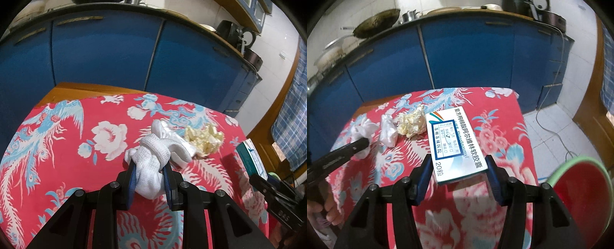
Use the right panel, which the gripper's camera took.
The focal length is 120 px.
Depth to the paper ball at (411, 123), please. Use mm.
178 mm.
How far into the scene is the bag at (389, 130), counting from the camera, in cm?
18.7 cm.
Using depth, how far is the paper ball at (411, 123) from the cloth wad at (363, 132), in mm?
97 mm.
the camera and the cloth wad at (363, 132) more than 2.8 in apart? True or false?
True.
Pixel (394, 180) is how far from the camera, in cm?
15.1 cm.
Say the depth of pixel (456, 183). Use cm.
14.2 cm.
